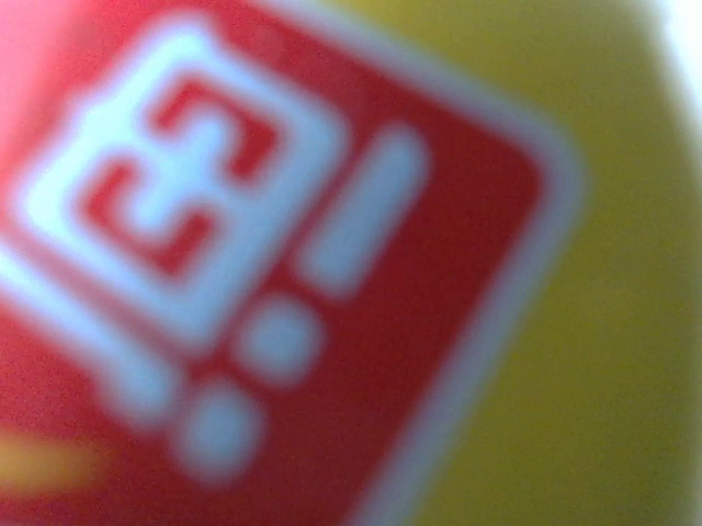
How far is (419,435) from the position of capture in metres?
0.026

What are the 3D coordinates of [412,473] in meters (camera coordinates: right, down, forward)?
(0.003, 0.013, 0.026)

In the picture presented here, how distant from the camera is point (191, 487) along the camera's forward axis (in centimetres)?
2.6

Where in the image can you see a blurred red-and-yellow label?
[274, 274]

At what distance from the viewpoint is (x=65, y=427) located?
0.087ft

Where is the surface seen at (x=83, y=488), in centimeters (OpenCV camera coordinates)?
(-1.7, 1.4, 2.6)

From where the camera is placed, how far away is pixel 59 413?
27 mm

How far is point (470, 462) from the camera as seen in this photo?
26 millimetres

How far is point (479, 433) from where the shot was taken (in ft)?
0.086

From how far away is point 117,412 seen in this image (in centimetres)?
2.7

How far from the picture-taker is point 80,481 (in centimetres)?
2.6
